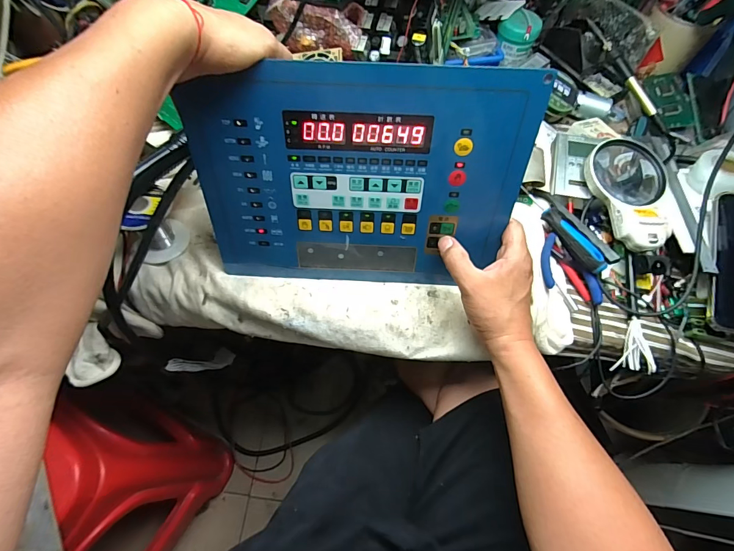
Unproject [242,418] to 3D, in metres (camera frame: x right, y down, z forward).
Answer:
(-0.322, 0.370, 0.969)

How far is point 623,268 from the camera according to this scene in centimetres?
45.0

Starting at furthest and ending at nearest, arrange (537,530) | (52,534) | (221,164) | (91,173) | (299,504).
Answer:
1. (52,534)
2. (299,504)
3. (221,164)
4. (537,530)
5. (91,173)

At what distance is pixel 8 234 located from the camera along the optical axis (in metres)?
0.148

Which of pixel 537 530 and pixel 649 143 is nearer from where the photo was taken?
pixel 537 530

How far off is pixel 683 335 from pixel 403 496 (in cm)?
37.2

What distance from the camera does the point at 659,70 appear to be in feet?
1.865

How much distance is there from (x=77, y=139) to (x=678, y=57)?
74.2cm

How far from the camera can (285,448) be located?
3.169ft

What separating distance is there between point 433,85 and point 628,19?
46.0 centimetres

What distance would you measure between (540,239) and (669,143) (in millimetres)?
255

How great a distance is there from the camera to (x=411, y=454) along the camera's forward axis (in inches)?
19.33

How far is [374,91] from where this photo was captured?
306 millimetres

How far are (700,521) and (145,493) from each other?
968 millimetres

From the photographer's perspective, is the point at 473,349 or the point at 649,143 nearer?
the point at 473,349

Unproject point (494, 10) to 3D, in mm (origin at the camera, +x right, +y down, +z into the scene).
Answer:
(192, -400, 567)

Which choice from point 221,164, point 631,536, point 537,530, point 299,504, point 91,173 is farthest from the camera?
point 299,504

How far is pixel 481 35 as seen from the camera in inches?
22.35

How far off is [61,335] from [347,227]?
262 mm

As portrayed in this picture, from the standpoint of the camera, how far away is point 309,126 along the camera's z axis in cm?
32.6

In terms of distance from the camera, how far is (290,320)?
43.2 centimetres

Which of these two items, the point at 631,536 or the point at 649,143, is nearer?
the point at 631,536

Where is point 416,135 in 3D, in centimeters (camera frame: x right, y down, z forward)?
(4.3, -12.2, 32.7)
